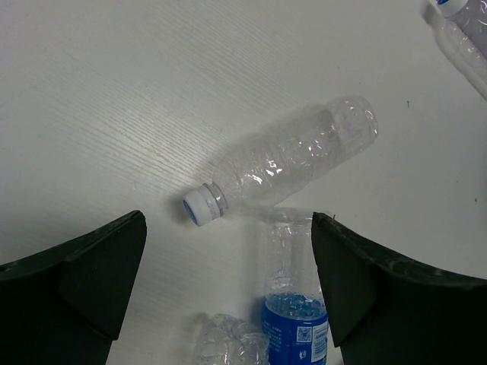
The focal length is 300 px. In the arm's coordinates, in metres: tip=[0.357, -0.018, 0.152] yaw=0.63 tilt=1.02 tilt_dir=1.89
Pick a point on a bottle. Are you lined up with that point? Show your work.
Bottle: pixel (272, 166)
Going straight down, the gripper lands at: (167, 211)
Gap right in the image ≈ 0.080 m
Gap up in the image ≈ 0.040 m
Image right, in the arm's axes = (cos(yaw), sin(yaw)) = (cos(0.63), sin(0.63)) = (0.808, 0.589)
Image up, in the arm's axes = (-sin(yaw), cos(yaw)) = (-0.589, 0.808)
Move = gap right · image right + gap up · image up = 0.080 · (0.808, 0.589) + 0.040 · (-0.589, 0.808) = (0.041, 0.079) m
Target = tip + move = (0.357, -0.018) + (0.041, 0.079) = (0.398, 0.061) m
Length of the move = √(0.041² + 0.079²) = 0.089 m
Lined up (within 0.02 m)? 0.089 ≥ 0.02, so no
